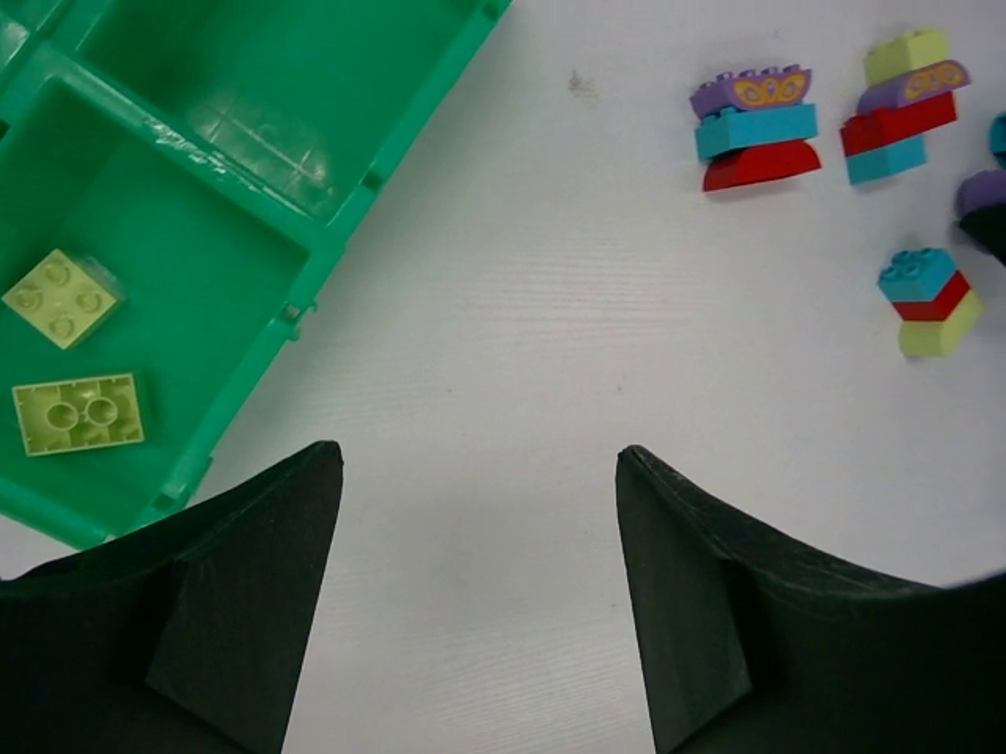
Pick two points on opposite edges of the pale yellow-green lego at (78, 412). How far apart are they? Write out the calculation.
True size ≈ 3.1 cm
Edges: (74, 380), (83, 449)
Size in the image = sqrt((83 - 74)^2 + (449 - 380)^2) = 70 px
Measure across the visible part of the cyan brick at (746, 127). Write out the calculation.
True size ≈ 7.0 cm
Edges: (695, 139), (814, 113)
Size in the image = sqrt((814 - 695)^2 + (139 - 113)^2) = 122 px
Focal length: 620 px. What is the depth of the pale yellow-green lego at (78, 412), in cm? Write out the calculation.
Depth = focal length * true size / size in the image = 620 * 3.1 / 70 = 27.5 cm
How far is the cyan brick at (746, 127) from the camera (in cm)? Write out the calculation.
Depth = focal length * true size / size in the image = 620 * 7.0 / 122 = 35.6 cm
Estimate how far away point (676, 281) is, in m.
0.38
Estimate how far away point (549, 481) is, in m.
0.37
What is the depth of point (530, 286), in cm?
35.2
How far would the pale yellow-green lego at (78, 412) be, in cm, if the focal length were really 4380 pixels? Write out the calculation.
Depth = focal length * true size / size in the image = 4380 * 3.1 / 70 = 194.0 cm
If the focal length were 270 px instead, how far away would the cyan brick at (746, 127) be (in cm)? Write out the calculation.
Depth = focal length * true size / size in the image = 270 * 7.0 / 122 = 15.5 cm
